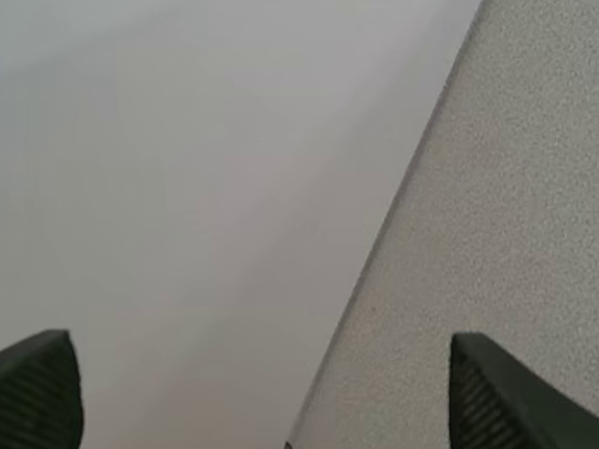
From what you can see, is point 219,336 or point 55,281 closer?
point 55,281

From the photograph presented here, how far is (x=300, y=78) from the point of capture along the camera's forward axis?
1.486 feet

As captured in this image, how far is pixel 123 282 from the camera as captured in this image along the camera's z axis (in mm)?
488

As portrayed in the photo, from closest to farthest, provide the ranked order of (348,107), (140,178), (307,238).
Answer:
(140,178) → (348,107) → (307,238)

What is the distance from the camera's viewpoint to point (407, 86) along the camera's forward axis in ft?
1.633

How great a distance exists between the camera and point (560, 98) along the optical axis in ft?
1.413

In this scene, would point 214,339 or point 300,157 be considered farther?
point 214,339

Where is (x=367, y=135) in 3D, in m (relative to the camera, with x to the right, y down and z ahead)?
(0.053, -0.069, 0.508)

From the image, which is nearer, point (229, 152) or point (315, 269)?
point (229, 152)

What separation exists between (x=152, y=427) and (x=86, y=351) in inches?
4.50

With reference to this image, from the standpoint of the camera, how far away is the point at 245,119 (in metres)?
0.453

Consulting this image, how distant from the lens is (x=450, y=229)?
51.6 centimetres

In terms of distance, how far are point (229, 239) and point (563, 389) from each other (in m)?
0.256

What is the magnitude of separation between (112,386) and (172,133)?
0.222 metres

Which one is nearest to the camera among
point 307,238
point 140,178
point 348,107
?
point 140,178

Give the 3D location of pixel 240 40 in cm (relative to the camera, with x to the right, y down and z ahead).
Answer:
(-3.7, -11.7, 41.8)

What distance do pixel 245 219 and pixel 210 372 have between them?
0.507ft

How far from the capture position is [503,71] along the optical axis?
47.0 cm

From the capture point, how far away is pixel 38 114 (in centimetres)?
39.0

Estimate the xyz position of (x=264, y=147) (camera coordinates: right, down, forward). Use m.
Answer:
(-0.024, -0.056, 0.473)

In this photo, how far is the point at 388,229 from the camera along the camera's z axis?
1.889ft

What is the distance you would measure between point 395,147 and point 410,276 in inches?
4.29

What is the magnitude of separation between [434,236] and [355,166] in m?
0.085
